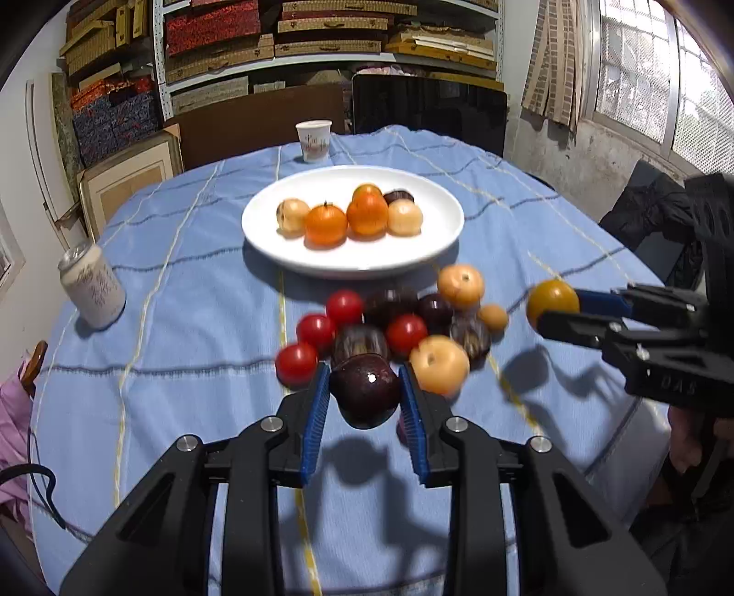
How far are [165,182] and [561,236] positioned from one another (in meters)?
0.841

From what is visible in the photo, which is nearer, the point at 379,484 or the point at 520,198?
the point at 379,484

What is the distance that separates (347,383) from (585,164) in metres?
1.697

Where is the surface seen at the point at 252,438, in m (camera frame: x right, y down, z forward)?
(-0.032, 0.039, 0.070)

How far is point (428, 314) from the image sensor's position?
0.690 feet

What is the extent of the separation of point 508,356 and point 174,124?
1524mm

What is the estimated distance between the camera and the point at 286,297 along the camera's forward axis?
0.832 feet

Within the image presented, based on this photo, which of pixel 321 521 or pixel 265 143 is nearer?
pixel 321 521

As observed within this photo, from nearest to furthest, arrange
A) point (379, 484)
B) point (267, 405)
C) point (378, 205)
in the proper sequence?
point (379, 484) → point (267, 405) → point (378, 205)

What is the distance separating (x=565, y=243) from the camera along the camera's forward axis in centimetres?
32.3

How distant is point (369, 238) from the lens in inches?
12.10

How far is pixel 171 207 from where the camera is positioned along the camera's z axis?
415 millimetres

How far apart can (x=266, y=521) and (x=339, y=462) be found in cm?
12.2

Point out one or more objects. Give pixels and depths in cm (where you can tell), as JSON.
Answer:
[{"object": "can", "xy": [92, 292]}, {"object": "white plate", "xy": [431, 256], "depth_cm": 24.2}, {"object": "cup", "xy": [313, 140], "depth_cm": 48.8}, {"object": "dark plum", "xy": [365, 391], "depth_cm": 10.6}]

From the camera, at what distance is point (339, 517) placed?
127 mm

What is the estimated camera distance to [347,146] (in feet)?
1.959

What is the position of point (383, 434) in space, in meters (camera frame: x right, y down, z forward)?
(0.013, 0.085, 0.166)

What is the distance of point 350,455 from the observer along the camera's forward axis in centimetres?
15.6
